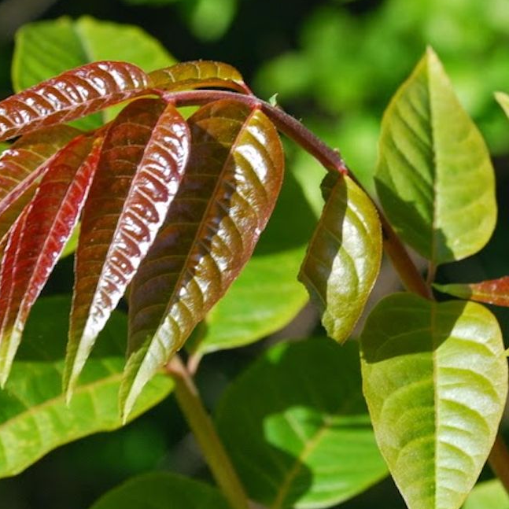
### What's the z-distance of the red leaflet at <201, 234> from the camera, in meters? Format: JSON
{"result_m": 0.312}

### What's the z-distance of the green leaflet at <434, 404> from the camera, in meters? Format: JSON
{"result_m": 0.330}

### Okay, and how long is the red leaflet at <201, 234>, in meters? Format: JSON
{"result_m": 0.060}

